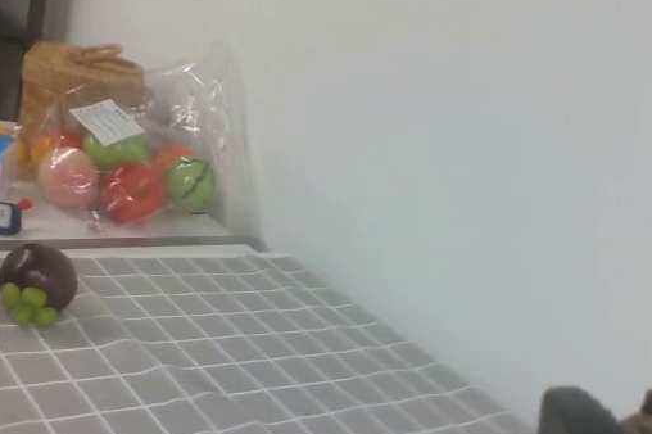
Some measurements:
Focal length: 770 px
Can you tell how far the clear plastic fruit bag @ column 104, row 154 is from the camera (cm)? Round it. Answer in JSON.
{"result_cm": 105}
